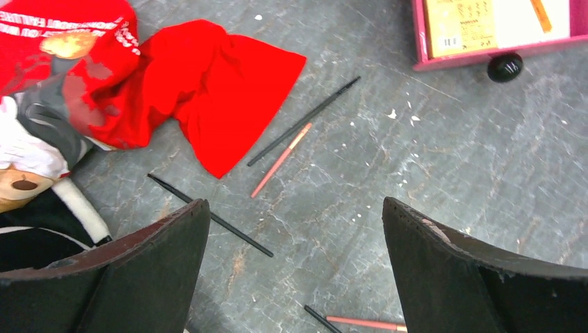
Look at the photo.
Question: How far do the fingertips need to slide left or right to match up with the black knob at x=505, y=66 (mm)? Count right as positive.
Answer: 206

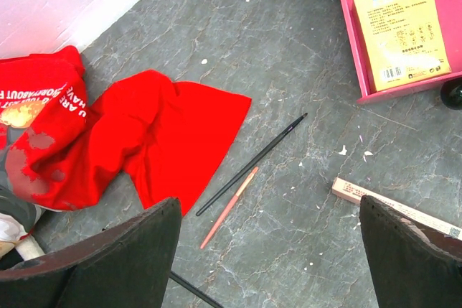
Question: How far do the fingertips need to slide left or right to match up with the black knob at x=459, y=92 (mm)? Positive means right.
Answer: 166

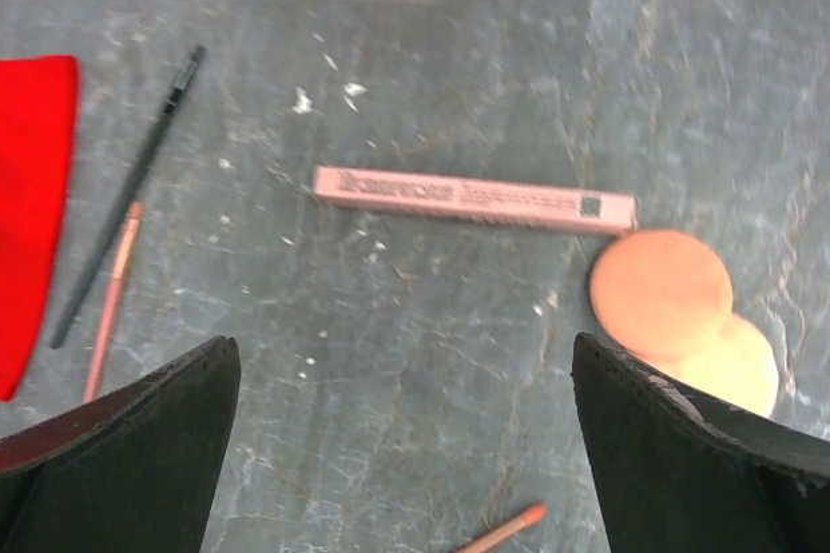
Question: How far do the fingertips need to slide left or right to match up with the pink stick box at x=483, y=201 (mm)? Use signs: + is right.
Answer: 31

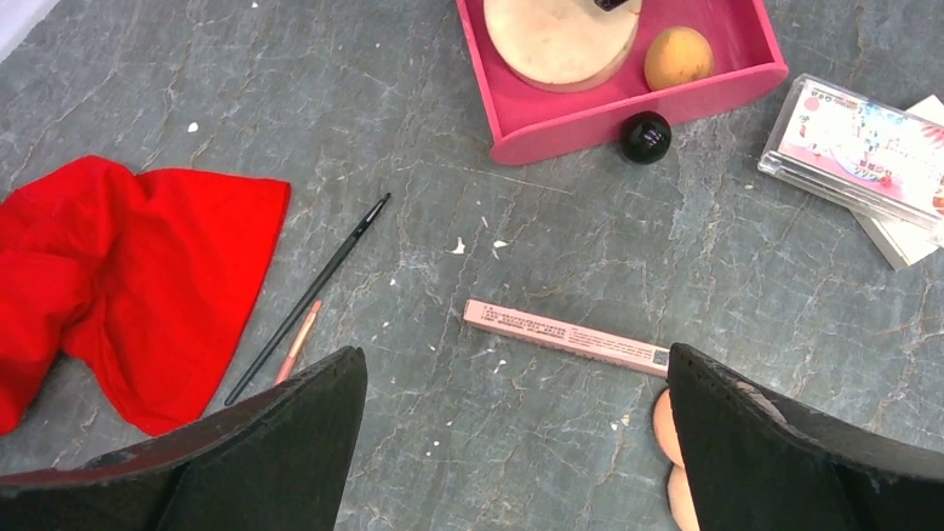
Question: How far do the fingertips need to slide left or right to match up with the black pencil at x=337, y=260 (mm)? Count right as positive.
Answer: -111

